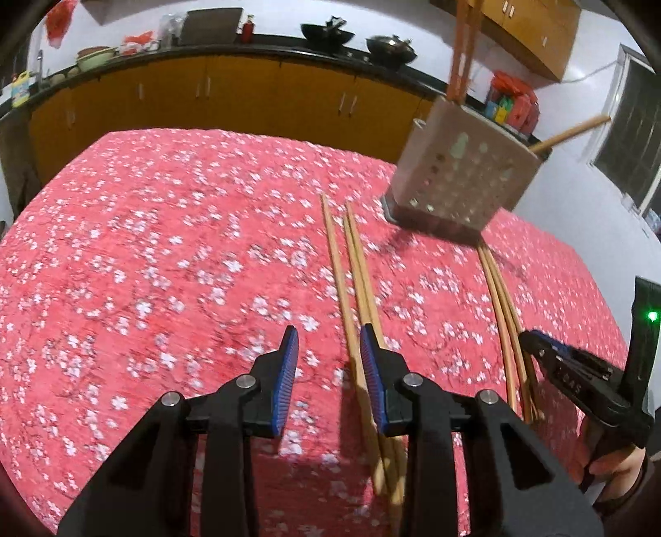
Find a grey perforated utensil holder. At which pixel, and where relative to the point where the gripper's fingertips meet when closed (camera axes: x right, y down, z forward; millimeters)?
[463,182], offset (137, -122, 94)

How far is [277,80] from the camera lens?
0.988 meters

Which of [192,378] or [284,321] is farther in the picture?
[284,321]

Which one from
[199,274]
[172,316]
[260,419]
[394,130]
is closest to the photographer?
[260,419]

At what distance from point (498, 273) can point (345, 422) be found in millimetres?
257

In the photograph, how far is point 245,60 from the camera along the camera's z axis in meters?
0.881

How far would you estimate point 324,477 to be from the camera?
10.1cm

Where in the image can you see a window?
(636, 149)

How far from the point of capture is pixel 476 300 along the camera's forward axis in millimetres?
221

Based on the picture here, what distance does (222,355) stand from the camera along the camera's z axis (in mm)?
133

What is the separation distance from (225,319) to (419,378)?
0.120 metres

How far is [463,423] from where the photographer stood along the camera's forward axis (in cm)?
6.4

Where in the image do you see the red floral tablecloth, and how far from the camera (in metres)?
(165, 248), 0.170 metres

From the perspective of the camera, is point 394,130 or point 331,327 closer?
point 331,327

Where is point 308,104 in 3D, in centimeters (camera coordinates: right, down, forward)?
(-10.7, -83.9, 110.9)

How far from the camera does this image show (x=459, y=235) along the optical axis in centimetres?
27.9

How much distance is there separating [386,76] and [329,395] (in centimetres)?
139.2

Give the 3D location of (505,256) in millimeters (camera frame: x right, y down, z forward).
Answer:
(252, -16, 302)

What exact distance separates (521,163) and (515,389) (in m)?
0.222

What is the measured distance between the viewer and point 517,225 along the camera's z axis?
40.9 cm
